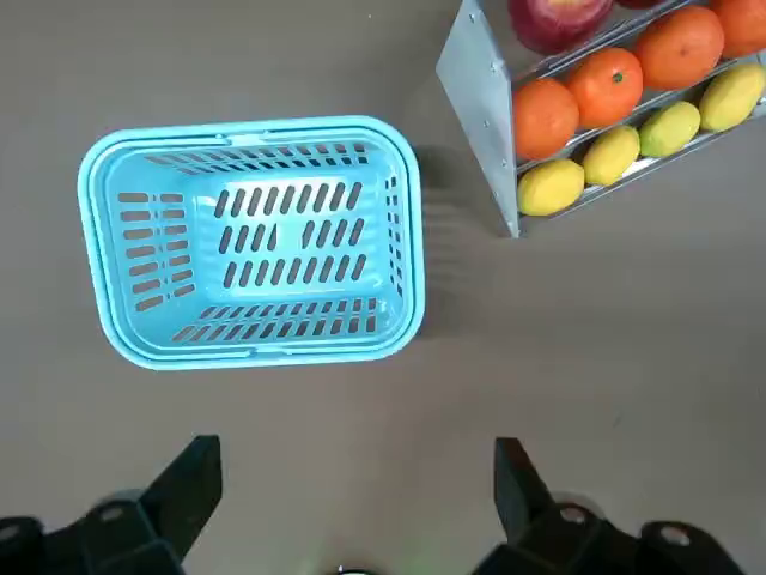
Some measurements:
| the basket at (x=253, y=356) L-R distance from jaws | 13 cm to the left. |
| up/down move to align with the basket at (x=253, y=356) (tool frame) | 5 cm down. |
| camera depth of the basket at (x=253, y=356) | 46 cm. |
